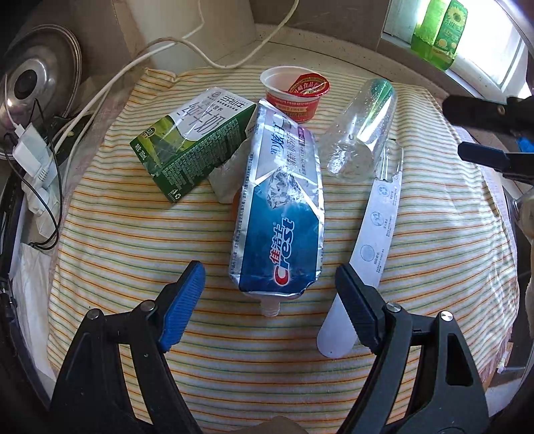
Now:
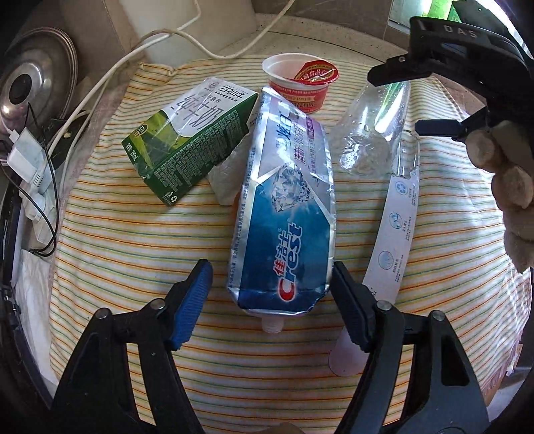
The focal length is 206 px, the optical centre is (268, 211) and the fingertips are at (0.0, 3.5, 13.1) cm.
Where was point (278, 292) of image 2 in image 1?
[274, 277]
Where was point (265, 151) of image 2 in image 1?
[261, 157]
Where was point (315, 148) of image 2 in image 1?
[306, 154]
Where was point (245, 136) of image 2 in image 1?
[244, 142]
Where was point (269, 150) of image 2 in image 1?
[265, 156]
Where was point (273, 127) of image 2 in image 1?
[268, 136]
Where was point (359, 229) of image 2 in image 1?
[344, 226]
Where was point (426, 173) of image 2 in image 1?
[408, 178]
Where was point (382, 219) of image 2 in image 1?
[364, 217]
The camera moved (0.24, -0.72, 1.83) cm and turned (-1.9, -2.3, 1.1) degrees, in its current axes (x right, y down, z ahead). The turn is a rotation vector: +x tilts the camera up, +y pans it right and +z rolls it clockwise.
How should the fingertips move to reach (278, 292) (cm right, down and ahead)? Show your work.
Same point in image 1: (274, 277)
Lens distortion: too large to triangulate
Estimated depth ≈ 9.7 cm
Right of the camera ≈ 0.5 cm
Down from the camera ≈ 4.0 cm
From the fingertips = (right, down, depth) − fingertips = (0.5, 4.0, 9.7) − (0.0, 3.5, 13.1) = (0.5, 0.5, -3.4) cm
Between the fingers? maybe
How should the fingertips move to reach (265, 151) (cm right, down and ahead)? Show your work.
Same point in image 1: (261, 157)
Lens distortion: small
With the camera's turn undone = (261, 157) rotated by (1.9, 2.3, -1.1) degrees = (268, 150)
Shift in x = 268 − 265 = 3 px, too small to triangulate
Estimated depth ≈ 11.8 cm
Right of the camera = (x − centre x) × depth ÷ focal length = (265 − 268) × 11.8 ÷ 206 = -0.2 cm
Down from the camera = (y − centre y) × depth ÷ focal length = (151 − 211) × 11.8 ÷ 206 = -3.4 cm
From the fingertips = (right, down, depth) − fingertips = (-0.2, -3.4, 11.8) − (0.0, 3.5, 13.1) = (-0.2, -6.9, -1.3) cm
Between the fingers? no
